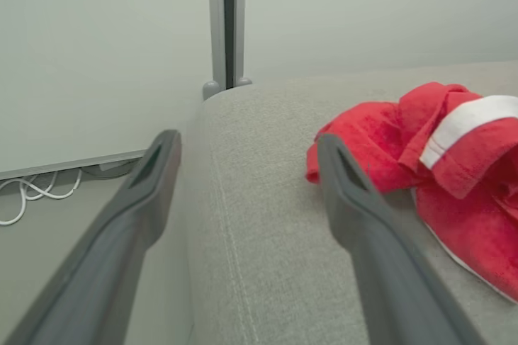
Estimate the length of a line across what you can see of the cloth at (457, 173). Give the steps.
True span ~ 10.9 cm
Edges: (424, 220), (513, 96)
Apparent span = sqrt((513 - 424)**2 + (220 - 96)**2) = 153 px
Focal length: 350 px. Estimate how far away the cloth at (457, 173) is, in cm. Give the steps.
Depth = focal length * true span / apparent span = 350 * 10.9 / 153 = 24.9 cm
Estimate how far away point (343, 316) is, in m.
0.224
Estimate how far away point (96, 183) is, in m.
0.858
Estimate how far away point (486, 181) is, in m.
0.249
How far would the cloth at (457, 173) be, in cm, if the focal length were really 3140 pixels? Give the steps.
Depth = focal length * true span / apparent span = 3140 * 10.9 / 153 = 223.7 cm
